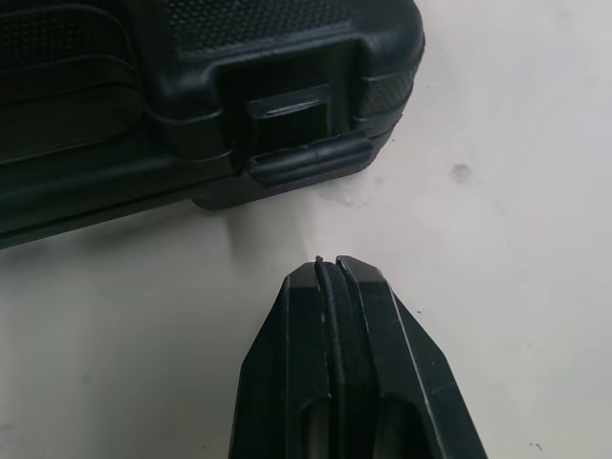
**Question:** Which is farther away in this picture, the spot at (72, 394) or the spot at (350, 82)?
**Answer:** the spot at (72, 394)

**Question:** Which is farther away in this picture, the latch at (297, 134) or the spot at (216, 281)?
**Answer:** the spot at (216, 281)

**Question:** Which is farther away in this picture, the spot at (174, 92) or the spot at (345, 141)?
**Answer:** the spot at (345, 141)

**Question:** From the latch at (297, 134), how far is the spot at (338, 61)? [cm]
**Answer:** about 1.9 cm

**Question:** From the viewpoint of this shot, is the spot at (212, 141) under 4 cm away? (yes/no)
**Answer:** no

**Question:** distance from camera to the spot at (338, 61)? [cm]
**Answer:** about 7.6 cm

